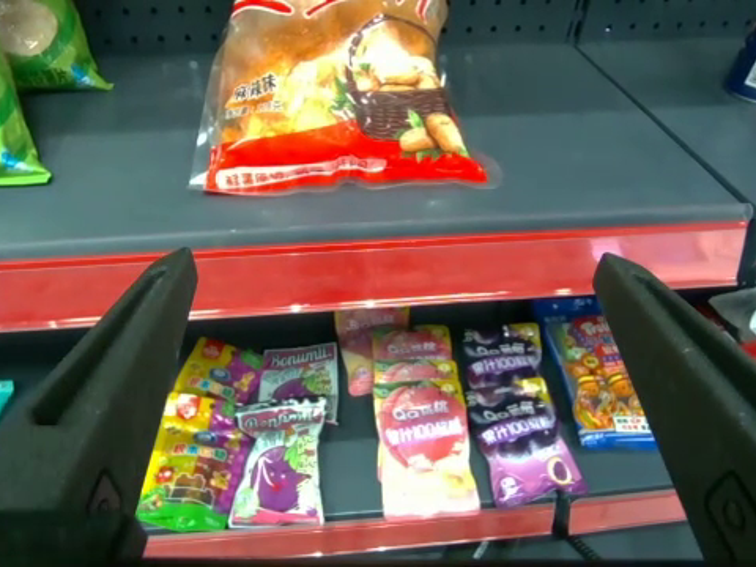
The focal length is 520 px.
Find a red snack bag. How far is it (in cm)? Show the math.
Pixel: (326, 112)
Endpoints: (208, 97), (446, 97)
Apparent size = 446 − 208 = 238 px
Physical size ≈ 15.1 cm
Depth = focal length × physical size / apparent size = 520 × 15.1 / 238 = 33.0 cm
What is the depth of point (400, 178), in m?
0.330
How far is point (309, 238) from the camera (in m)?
0.297
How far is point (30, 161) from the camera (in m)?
0.339
